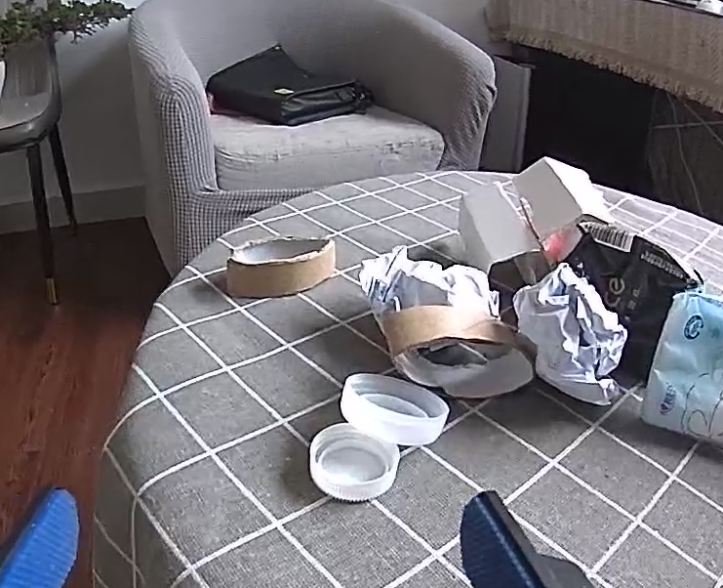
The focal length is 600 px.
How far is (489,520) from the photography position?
10.1cm

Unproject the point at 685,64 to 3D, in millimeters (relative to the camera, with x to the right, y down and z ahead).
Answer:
(654, -452, 1001)

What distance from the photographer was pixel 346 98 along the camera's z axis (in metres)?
1.286

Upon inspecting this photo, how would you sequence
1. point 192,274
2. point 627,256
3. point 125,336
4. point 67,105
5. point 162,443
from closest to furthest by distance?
point 162,443
point 627,256
point 192,274
point 125,336
point 67,105

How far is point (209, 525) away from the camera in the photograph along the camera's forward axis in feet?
0.587

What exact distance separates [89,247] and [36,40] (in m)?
0.586

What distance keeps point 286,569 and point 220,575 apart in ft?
0.067

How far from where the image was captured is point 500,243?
12.18 inches

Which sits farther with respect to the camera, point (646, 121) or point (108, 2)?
point (646, 121)

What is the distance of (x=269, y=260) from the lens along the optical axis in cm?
30.0

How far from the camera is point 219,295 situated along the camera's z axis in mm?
307

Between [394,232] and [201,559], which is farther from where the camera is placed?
[394,232]

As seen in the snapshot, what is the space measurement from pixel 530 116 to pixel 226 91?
813 mm

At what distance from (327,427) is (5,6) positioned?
4.950 feet

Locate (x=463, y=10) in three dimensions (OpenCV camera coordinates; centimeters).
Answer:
(33.0, -84.1, 163.8)

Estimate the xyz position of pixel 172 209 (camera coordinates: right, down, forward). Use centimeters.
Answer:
(-33.9, -15.7, 104.3)

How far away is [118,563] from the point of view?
20.9 centimetres

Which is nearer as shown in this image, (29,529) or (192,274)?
(29,529)

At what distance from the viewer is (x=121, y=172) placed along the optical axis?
62.50 inches

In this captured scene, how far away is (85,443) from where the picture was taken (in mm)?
887

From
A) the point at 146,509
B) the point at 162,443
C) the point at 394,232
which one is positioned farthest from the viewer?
the point at 394,232

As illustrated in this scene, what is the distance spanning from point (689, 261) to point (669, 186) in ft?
4.799

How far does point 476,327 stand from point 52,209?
5.499ft
